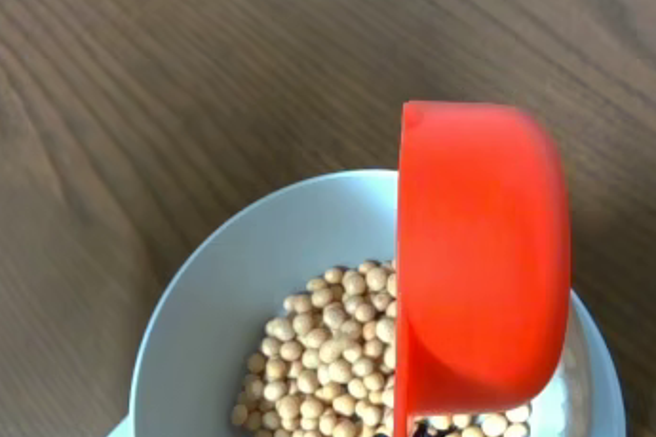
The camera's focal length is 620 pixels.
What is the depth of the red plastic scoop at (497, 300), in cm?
9.9
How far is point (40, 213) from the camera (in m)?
0.302
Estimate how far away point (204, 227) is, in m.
0.280
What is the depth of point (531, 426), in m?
0.180
